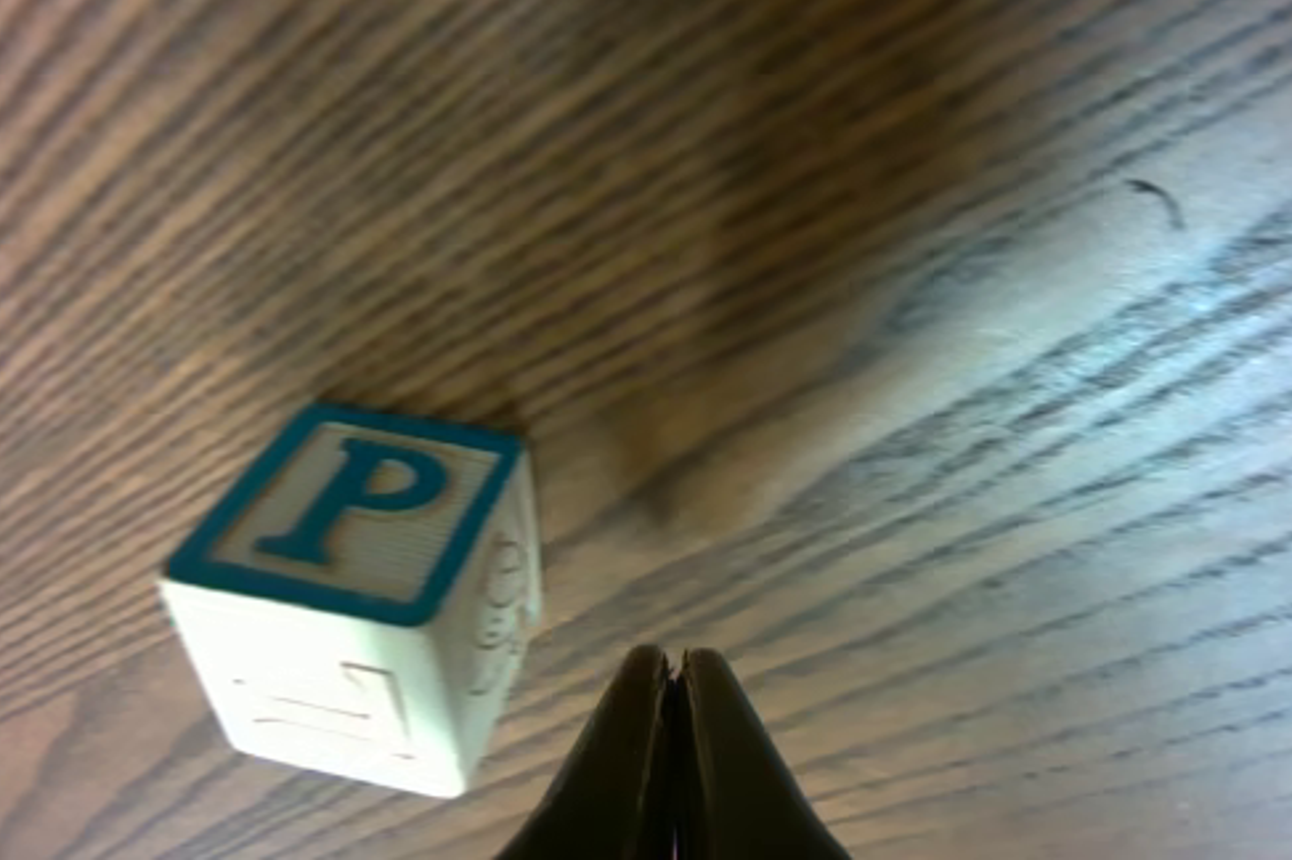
Question: Report the depth value at the cream cube near (351, 577). (in centimetres) Number only.
Answer: 9

Question: Please work out how wide the cream cube near (351, 577) is. (in centimetres) Number only.
Answer: 4

